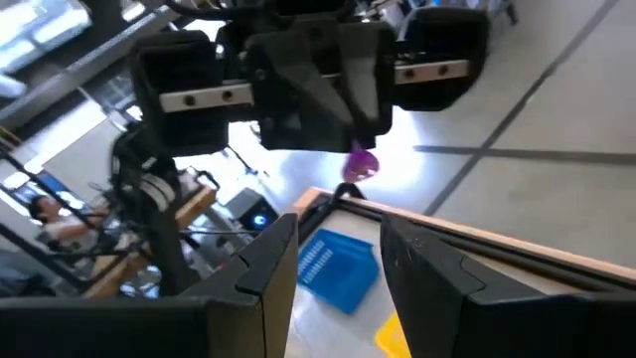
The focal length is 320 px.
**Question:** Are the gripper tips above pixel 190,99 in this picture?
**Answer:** No.

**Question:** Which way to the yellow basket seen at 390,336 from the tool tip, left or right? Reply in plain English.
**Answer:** In the photo, the yellow basket seen at 390,336 is found to the right of the gripper.

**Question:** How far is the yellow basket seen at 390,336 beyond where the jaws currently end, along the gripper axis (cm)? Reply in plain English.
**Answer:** The remaining forward travel before the fingers are even with the yellow basket seen at 390,336 is 19.0 centimeters.

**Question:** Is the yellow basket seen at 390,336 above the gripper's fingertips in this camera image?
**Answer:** No.

